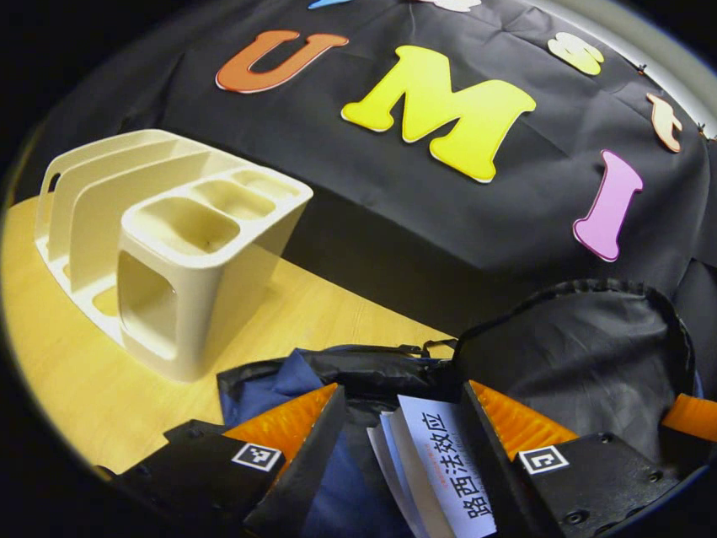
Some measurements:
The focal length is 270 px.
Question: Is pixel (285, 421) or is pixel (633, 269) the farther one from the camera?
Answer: Between pixel (285, 421) and pixel (633, 269), the greater distance from the camera belongs to pixel (633, 269).

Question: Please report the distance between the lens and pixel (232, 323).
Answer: The distance from the camera to pixel (232, 323) is 25.5 centimetres.

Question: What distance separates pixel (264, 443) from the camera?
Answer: In camera coordinates, pixel (264, 443) has a depth of 7.8 centimetres.

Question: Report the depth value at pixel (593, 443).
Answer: Along the camera's viewing axis, pixel (593, 443) is 4.4 centimetres out.

